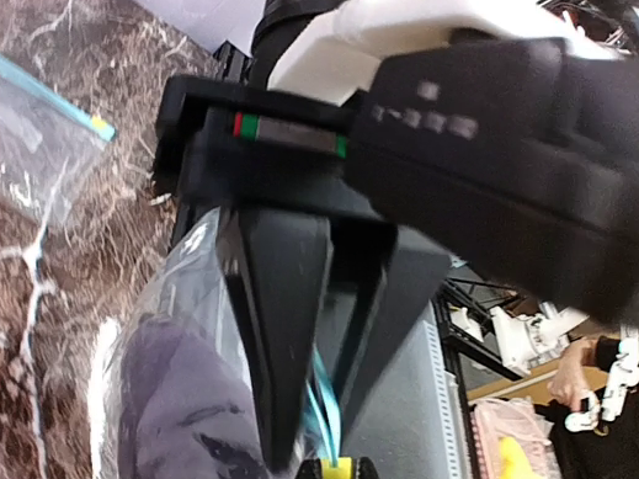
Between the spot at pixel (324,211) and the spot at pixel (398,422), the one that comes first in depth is the spot at pixel (324,211).
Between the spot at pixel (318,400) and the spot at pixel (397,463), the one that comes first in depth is the spot at pixel (318,400).
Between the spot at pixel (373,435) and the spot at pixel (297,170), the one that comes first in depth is the spot at pixel (297,170).
